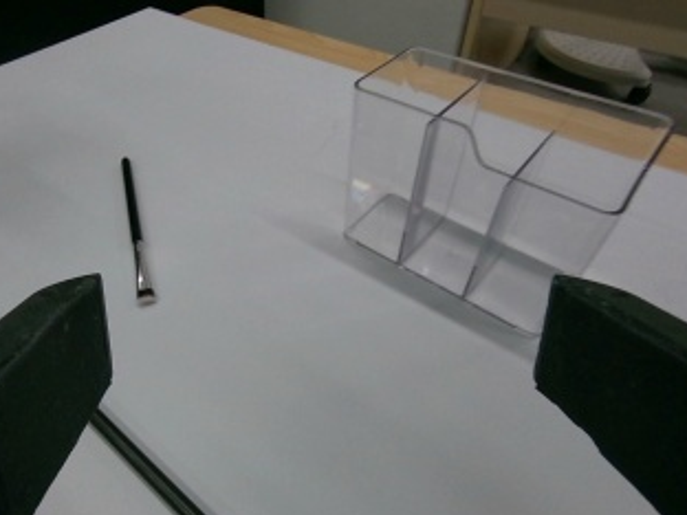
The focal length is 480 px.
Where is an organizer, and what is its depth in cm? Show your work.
Location: (507, 232)
Edges: (355, 100), (609, 232)
Span in the image = sqrt((609 - 355)**2 + (232 - 100)**2) = 286 px
Real span ~ 12.4 cm
Depth = focal length * real span / span in the image = 480 * 12.4 / 286 = 20.8 cm
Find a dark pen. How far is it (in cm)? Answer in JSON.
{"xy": [144, 287], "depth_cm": 27.6}
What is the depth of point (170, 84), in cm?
46.1
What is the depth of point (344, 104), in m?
0.421
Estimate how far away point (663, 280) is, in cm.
27.1
